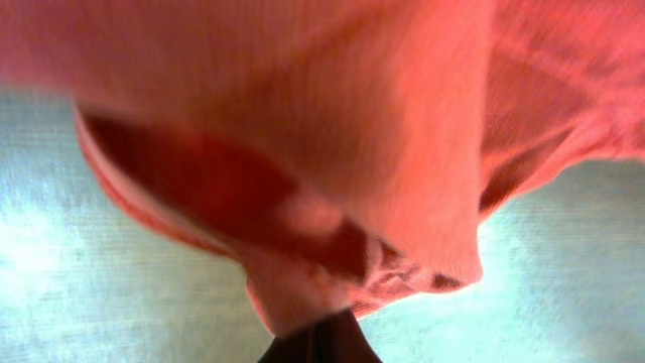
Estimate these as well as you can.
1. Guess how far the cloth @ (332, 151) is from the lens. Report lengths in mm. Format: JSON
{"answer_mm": 95}
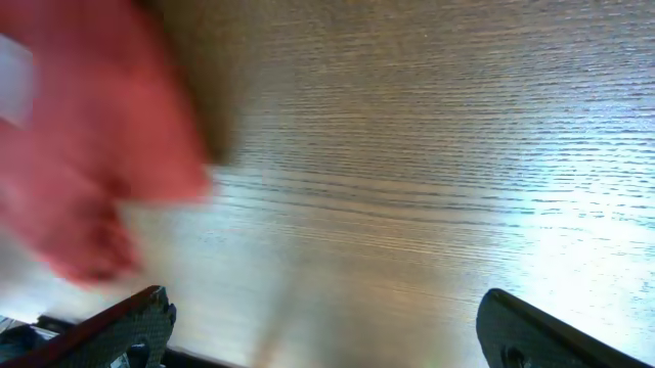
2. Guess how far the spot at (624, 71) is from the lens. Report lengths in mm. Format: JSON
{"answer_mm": 127}
